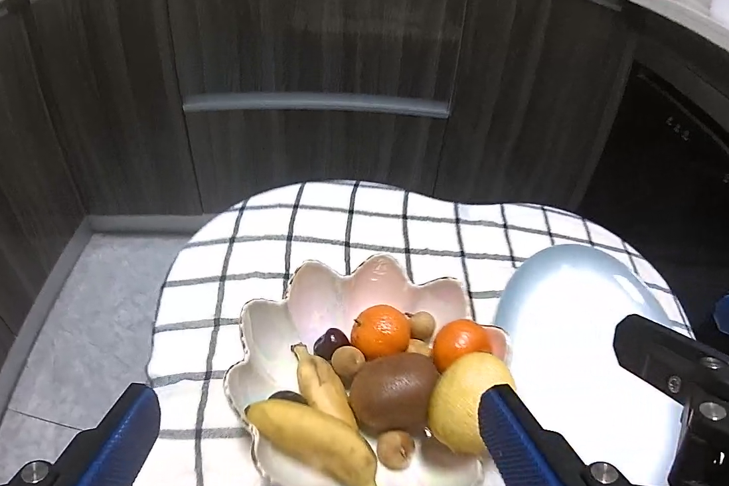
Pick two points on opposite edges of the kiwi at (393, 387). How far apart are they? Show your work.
Real span: about 5.1 cm
Edge pixels: (392, 354), (396, 430)
Span in the image = sqrt((396 - 392)^2 + (430 - 354)^2) = 76 px
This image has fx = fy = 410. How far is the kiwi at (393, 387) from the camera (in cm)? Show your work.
Depth = focal length * real span / span in the image = 410 * 5.1 / 76 = 27.5 cm
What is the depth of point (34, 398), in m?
0.78
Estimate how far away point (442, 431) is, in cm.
21.9
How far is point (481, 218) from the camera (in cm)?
45.3
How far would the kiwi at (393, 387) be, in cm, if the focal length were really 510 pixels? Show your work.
Depth = focal length * real span / span in the image = 510 * 5.1 / 76 = 34.2 cm
